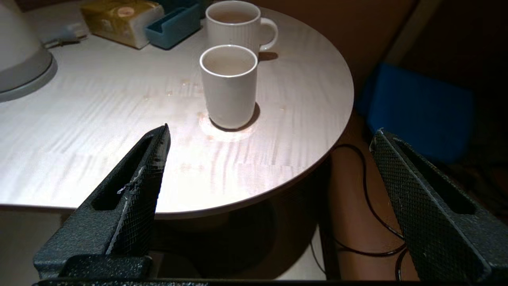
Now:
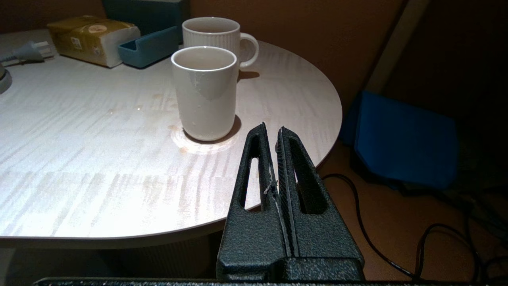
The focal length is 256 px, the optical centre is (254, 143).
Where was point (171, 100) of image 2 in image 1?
[197, 86]
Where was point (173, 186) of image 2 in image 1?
[204, 170]
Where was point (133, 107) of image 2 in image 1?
[164, 93]
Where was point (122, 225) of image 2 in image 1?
[168, 202]
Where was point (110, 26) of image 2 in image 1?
[136, 7]
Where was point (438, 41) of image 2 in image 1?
[469, 11]
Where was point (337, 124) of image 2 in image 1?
[347, 111]
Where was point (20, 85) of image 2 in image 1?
[65, 69]
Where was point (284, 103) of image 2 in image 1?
[299, 89]
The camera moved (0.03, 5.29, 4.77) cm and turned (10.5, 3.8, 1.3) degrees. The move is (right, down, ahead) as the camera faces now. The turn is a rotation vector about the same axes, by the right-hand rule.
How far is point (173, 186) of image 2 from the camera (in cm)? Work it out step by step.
In image 1: (204, 170)
Lens distortion: small
Without the rotation = (204, 170) rotated by (-10.5, -3.8, -1.3) degrees = (185, 221)
Disparity in y = 221 - 186 = 35 px
Pixels from centre = 221 - 143 = 78 px
Depth = (focal length * move down - pixels from centre * move ahead) / disparity = (256 * 5.29 - 78 * 4.77) / 35 = (1354.24 - 372.06) / 35 = 982.18 / 35 = 28.1 cm
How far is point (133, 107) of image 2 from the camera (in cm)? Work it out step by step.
In image 1: (164, 93)
Lens distortion: small
Without the rotation = (164, 93) rotated by (-10.5, -3.8, -1.3) degrees = (146, 142)
Disparity in y = 142 - 107 = 35 px
Pixels from centre = 142 - 143 = -1 px
Depth = (focal length * move down - pixels from centre * move ahead) / disparity = (256 * 5.29 - (-1) * 4.77) / 35 = (1354.24 - (-4.77)) / 35 = 1359.01 / 35 = 38.8 cm
